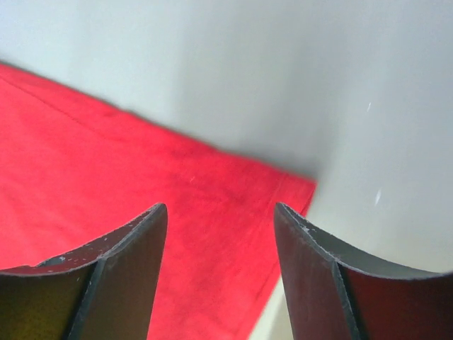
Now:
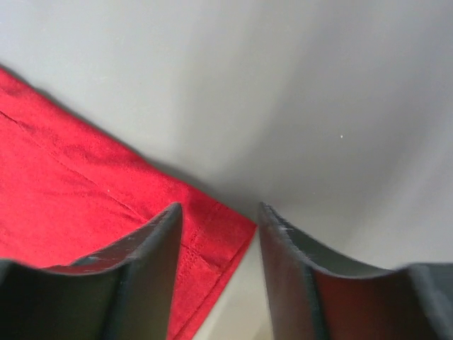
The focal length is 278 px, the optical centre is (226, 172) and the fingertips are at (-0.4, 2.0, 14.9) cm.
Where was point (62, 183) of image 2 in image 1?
[151, 180]
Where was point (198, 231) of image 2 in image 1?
[271, 197]
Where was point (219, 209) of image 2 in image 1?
[286, 176]
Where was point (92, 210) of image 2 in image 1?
[177, 199]
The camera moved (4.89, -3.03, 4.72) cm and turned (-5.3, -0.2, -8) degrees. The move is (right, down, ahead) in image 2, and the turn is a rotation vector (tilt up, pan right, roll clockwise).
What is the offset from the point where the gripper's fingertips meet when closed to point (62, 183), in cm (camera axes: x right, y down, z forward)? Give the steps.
Match in image 1: (151, 180)
Lens distortion: small
Corrected for the turn = (151, 180) rotated by (5.3, 0.2, 8) degrees = (153, 144)
Shift in x = 153 - 62 = 91 px
Pixels from centre = 153 - 226 = -73 px
Depth = (focal length * move right - pixels from centre * move ahead) / shift = (278 * 4.89 - (-73) * 4.72) / 91 = (1359.42 - (-344.56)) / 91 = 1703.98 / 91 = 18.7 cm
Right of the camera = (x - centre x) * depth / focal length = (62 - 226) * 18.7 / 278 = -11.0 cm
Down from the camera = (y - centre y) * depth / focal length = (183 - 172) * 18.7 / 278 = 0.7 cm
Offset = (right, down, depth) - fingertips = (-11.0, 0.7, 18.7) - (-0.4, 2.0, 14.9) = (-10.6, -1.3, 3.8) cm
Between the fingers? no
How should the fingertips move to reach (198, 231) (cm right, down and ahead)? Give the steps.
Match in image 1: (271, 197)
Lens distortion: small
Corrected for the turn = (271, 197) rotated by (5.3, 0.2, 8) degrees = (270, 177)
Shift in x = 270 - 198 = 72 px
Pixels from centre = 270 - 226 = 44 px
Depth = (focal length * move right - pixels from centre * move ahead) / shift = (278 * 4.89 - 44 * 4.72) / 72 = (1359.42 - 207.68) / 72 = 1151.74 / 72 = 16.0 cm
Right of the camera = (x - centre x) * depth / focal length = (198 - 226) * 16.0 / 278 = -1.6 cm
Down from the camera = (y - centre y) * depth / focal length = (231 - 172) * 16.0 / 278 = 3.4 cm
Offset = (right, down, depth) - fingertips = (-1.6, 3.4, 16.0) - (-0.4, 2.0, 14.9) = (-1.2, 1.4, 1.1) cm
Between the fingers? maybe
